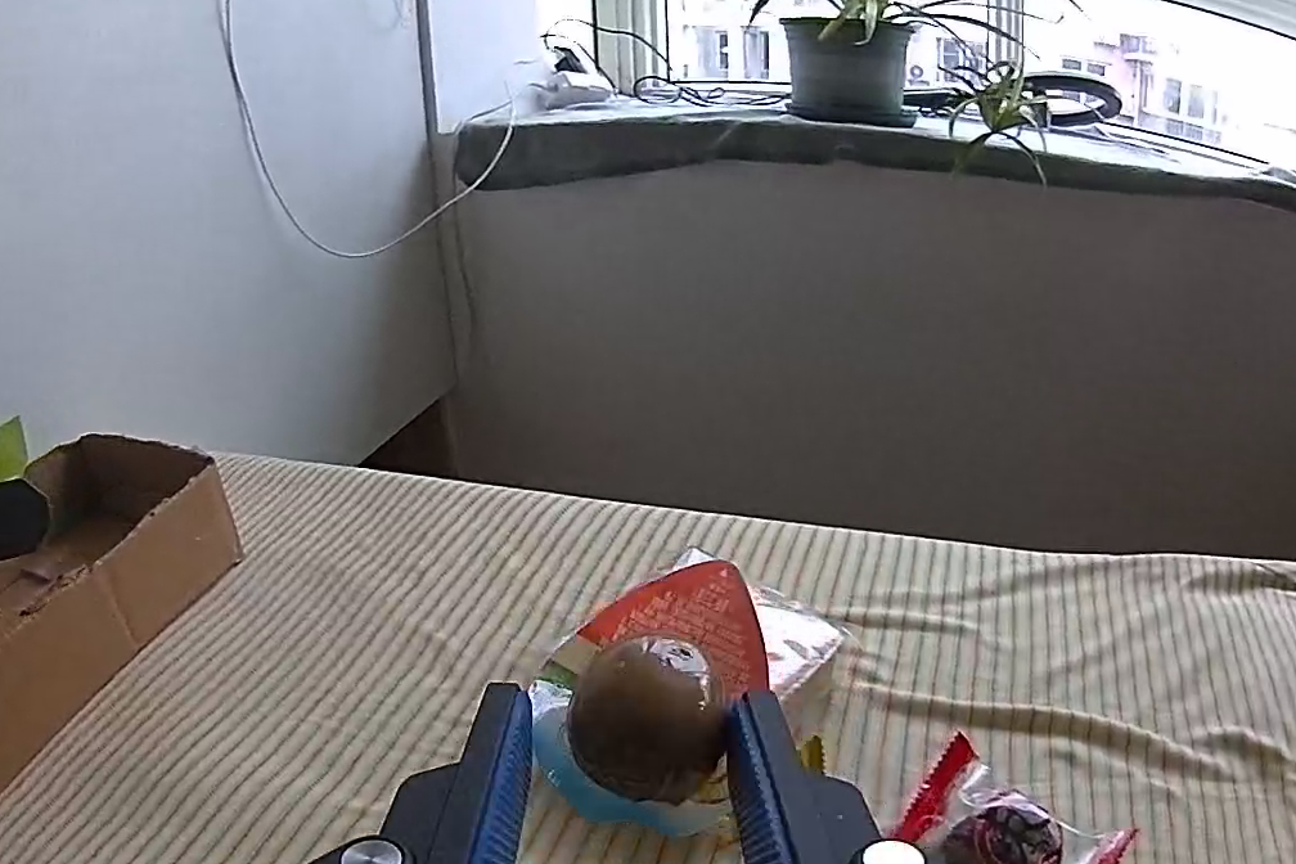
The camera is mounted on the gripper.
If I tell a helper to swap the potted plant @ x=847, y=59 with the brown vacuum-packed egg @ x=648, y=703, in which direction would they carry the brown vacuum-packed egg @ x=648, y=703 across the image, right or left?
right
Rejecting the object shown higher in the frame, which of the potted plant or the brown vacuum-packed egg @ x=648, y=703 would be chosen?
the brown vacuum-packed egg
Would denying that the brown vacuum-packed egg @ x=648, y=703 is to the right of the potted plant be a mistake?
no
